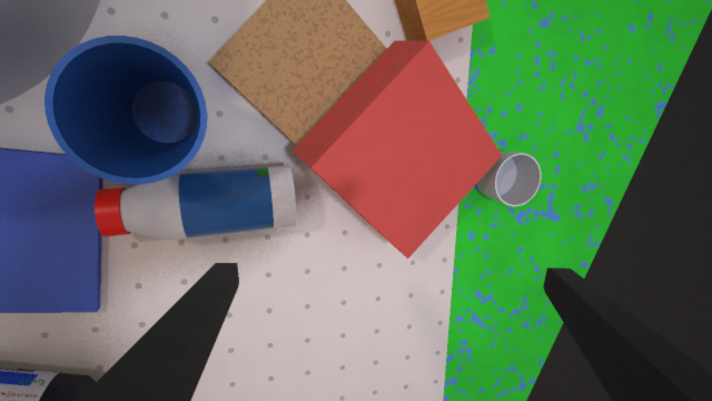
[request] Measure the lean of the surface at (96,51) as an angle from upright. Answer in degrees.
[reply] 7°
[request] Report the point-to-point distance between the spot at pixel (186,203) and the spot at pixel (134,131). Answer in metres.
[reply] 0.058 meters
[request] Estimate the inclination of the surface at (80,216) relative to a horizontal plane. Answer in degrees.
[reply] 0°
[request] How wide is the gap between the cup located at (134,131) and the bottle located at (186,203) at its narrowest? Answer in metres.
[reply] 0.013 meters
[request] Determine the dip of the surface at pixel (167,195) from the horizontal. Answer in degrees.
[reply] 32°
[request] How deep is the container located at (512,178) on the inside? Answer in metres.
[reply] 0.027 meters
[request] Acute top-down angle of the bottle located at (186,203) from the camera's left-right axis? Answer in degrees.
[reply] 2°
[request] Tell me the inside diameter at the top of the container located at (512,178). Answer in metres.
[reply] 0.041 meters
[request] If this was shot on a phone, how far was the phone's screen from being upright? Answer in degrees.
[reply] 70°
